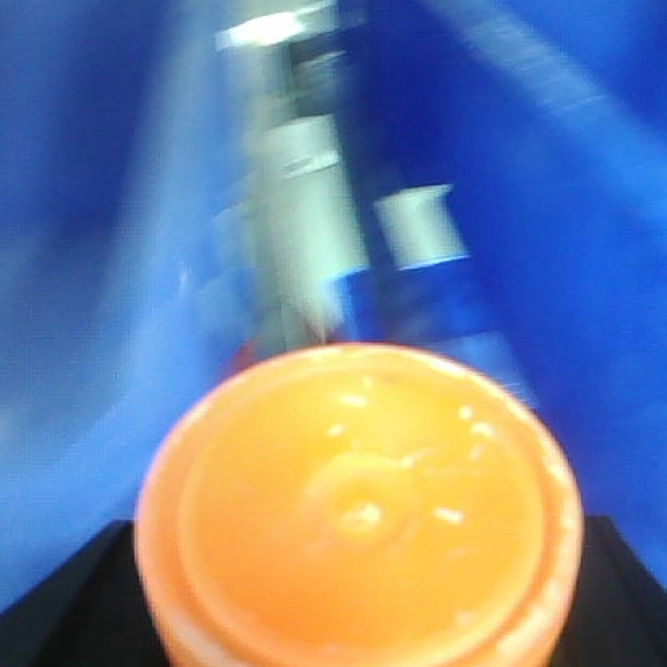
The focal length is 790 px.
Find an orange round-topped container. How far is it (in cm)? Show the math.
Position in the image: (357, 506)
Edges: (136, 553), (581, 553)
Size in pixels = 581 - 136 = 445 px
True size ~ 4.8 cm
Depth = focal length * true size / size in pixels = 790 * 4.8 / 445 = 8.5 cm
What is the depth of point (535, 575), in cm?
8.2
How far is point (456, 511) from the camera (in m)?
0.086
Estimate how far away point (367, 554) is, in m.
0.082
